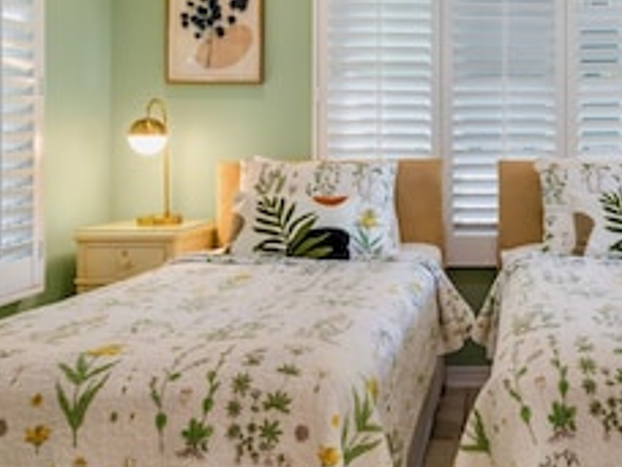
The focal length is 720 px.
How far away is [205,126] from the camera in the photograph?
3835mm

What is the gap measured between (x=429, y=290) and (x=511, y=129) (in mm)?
1069

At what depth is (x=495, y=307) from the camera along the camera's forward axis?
291 centimetres

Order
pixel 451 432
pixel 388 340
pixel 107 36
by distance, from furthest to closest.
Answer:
pixel 107 36 > pixel 451 432 > pixel 388 340

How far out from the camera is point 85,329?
208 cm

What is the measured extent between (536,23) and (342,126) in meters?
1.09

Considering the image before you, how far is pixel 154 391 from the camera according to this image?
5.63 ft

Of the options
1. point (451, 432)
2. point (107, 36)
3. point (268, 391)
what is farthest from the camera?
point (107, 36)

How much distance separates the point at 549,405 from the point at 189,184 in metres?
2.68

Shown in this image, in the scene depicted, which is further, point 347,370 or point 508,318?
point 508,318

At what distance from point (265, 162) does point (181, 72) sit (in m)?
0.79

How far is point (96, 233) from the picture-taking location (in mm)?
3473

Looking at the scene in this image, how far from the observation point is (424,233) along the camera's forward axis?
337 centimetres

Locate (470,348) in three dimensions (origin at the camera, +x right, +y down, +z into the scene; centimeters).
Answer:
(80, 56, 355)

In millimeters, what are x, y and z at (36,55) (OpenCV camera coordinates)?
(-1071, -752, 3288)

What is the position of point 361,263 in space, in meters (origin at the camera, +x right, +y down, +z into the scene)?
(0.22, 0.11, 2.92)

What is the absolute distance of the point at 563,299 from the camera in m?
2.08

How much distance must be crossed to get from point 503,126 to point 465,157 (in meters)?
0.24

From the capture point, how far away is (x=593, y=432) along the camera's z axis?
4.90 ft

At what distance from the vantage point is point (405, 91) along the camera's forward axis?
3505 millimetres

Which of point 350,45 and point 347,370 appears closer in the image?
point 347,370

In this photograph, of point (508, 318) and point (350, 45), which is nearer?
point (508, 318)

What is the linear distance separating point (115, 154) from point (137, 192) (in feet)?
0.73
